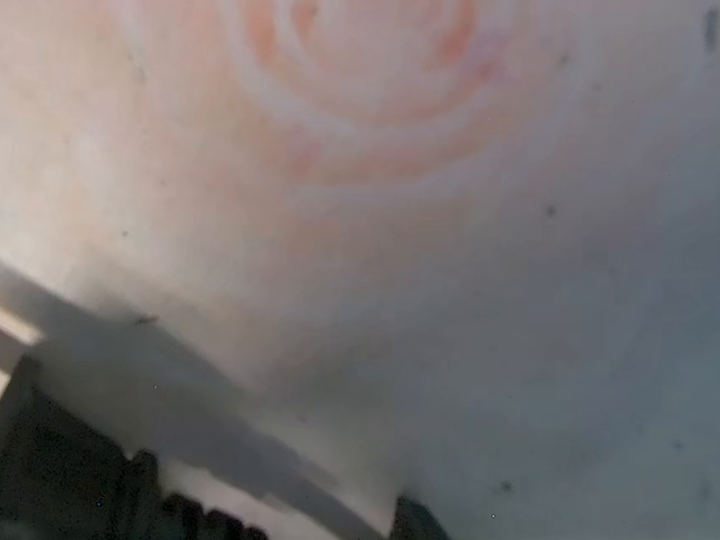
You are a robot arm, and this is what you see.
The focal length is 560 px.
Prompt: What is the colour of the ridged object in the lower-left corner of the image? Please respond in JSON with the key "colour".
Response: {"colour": "black"}

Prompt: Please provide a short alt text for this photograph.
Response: A pale surface with faint pinkish curved bands and small specks, with shadows and dark parts along the lower edge.

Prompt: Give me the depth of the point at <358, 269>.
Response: Roughly 82 mm

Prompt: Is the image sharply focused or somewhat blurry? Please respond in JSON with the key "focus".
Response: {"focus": "somewhat blurry"}

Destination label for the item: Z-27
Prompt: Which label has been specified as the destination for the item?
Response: Z-27

